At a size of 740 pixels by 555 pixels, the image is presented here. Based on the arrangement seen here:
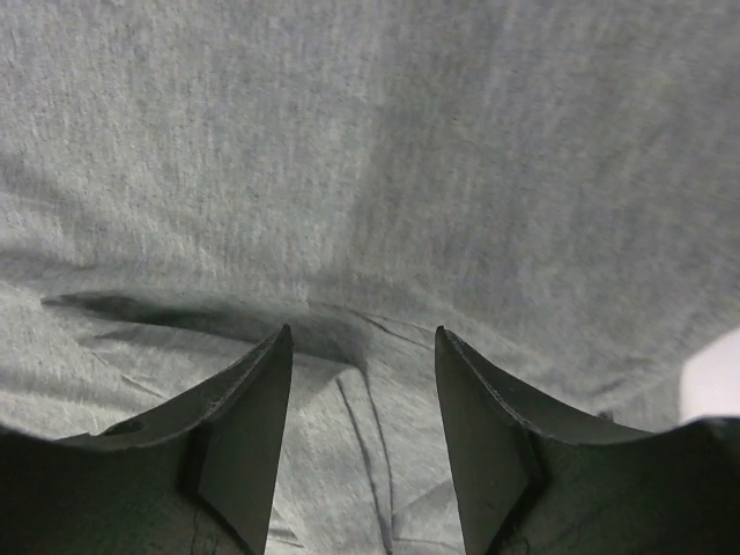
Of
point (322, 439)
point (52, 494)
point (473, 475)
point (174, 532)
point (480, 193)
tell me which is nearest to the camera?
point (52, 494)

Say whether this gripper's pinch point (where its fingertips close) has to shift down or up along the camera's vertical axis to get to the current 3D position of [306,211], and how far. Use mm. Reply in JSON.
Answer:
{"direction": "up", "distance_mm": 44}

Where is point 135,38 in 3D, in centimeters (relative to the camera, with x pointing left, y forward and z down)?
(6.8, 13.2, -7.1)

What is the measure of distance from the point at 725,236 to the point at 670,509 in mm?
143

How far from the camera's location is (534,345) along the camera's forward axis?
17.1 centimetres

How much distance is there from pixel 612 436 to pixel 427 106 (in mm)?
103

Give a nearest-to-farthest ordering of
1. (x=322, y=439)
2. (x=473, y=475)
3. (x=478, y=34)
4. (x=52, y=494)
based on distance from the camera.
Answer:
1. (x=52, y=494)
2. (x=473, y=475)
3. (x=478, y=34)
4. (x=322, y=439)

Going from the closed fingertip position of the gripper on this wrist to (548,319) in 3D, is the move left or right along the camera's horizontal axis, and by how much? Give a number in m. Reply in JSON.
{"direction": "right", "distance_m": 0.068}

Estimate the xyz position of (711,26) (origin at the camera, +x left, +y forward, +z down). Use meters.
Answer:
(-0.091, 0.119, -0.067)

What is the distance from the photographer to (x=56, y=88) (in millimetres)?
141

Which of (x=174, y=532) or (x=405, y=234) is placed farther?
(x=405, y=234)

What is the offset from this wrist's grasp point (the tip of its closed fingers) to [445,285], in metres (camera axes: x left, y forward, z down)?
(-0.030, 0.013, -0.018)

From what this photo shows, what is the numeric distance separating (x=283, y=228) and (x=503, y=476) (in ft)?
0.36

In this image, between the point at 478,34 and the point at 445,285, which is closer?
the point at 478,34

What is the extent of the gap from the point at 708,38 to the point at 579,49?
33 mm

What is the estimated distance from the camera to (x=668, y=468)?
0.04 meters

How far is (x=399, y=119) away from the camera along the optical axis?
0.449 ft

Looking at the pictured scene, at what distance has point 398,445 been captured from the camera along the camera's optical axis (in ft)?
0.66

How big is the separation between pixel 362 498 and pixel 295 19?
0.677 ft

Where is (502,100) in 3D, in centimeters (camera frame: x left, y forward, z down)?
(-3.9, 13.2, -5.2)

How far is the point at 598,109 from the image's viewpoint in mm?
131

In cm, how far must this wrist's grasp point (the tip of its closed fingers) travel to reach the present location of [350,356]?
3.4

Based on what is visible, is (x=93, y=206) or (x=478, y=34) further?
(x=93, y=206)

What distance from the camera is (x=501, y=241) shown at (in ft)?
0.50

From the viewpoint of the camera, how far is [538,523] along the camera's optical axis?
2.49 inches

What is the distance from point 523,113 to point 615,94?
0.03 metres

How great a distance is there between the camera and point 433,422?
0.19 meters
